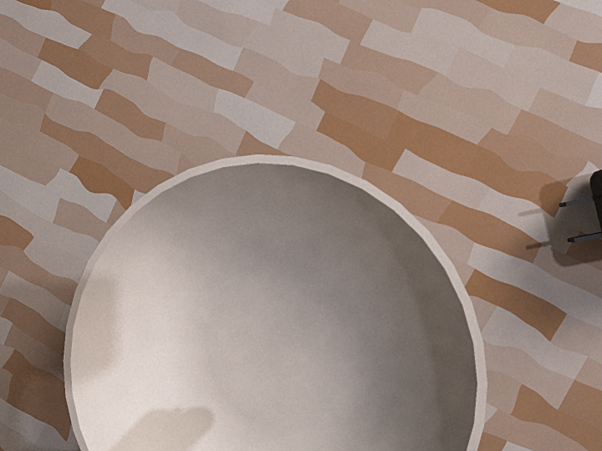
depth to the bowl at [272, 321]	19.7 cm
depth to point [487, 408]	18.5 cm
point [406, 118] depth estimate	19.3 cm
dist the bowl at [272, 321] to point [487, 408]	9.0 cm
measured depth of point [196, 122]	21.0 cm
